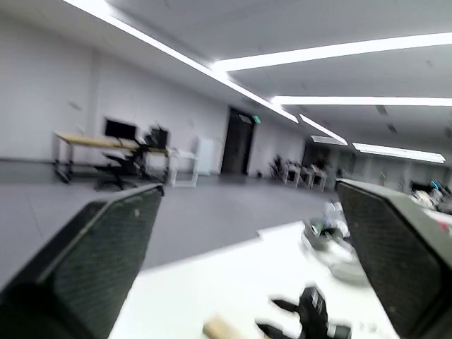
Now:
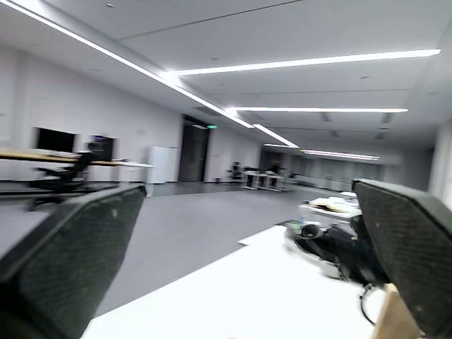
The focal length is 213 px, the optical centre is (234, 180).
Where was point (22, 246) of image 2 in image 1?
on the gripper
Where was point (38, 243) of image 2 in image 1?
on the gripper
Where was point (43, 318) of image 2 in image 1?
on the gripper
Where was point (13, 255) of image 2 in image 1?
on the gripper
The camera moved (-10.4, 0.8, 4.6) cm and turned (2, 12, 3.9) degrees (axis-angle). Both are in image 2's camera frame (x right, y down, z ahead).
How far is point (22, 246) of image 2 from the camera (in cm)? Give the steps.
Match in image 1: it moves with the camera, so can't triangulate
Depth by eye ≈ 4.9 cm
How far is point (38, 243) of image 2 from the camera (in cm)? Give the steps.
Match in image 1: it moves with the camera, so can't triangulate
Depth by eye ≈ 4.8 cm
